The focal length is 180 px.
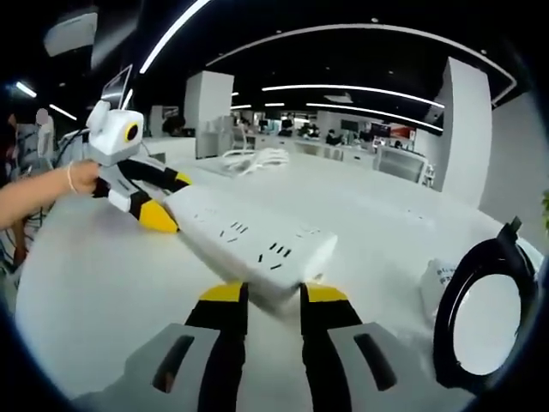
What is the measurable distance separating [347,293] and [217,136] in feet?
14.17

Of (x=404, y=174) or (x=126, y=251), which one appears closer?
(x=126, y=251)

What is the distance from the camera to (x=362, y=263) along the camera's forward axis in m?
0.17

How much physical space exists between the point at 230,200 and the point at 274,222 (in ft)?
0.23

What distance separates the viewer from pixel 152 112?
395.0 centimetres

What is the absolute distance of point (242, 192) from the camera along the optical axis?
1.082ft

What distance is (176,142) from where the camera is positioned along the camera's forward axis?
1.73 m

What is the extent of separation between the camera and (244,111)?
16.574ft

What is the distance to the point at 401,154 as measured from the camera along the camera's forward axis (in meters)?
1.07

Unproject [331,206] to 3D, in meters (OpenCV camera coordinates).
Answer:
(0.102, 0.001, 0.309)

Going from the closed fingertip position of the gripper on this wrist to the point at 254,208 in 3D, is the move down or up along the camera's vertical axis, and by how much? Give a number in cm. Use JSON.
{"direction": "up", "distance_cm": 5.3}

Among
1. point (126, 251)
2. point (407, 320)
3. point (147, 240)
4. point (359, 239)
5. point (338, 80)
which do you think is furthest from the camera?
point (338, 80)

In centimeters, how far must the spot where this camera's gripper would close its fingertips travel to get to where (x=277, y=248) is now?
2.6

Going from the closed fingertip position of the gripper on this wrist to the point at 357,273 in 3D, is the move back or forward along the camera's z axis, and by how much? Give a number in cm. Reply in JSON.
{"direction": "forward", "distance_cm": 2.8}

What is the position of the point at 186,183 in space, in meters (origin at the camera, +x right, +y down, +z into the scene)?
(-0.136, -0.035, 0.258)

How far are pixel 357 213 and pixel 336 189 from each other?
136 millimetres

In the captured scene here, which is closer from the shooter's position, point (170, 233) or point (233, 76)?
point (170, 233)

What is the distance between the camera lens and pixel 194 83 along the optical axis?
350.6 cm

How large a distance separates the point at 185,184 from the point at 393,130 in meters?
5.36

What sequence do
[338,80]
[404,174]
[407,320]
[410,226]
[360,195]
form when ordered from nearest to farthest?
[407,320], [410,226], [360,195], [404,174], [338,80]

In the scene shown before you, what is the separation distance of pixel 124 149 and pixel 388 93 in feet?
16.98

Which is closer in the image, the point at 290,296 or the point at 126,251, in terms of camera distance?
the point at 290,296

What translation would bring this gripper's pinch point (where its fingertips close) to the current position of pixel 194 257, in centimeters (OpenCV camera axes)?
(-8.7, -0.5, 2.9)

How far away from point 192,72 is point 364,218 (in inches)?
210.66

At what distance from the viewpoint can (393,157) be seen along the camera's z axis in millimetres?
1124

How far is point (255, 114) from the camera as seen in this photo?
16.162ft

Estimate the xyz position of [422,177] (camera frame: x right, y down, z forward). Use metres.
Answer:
(1.116, -0.213, 1.006)
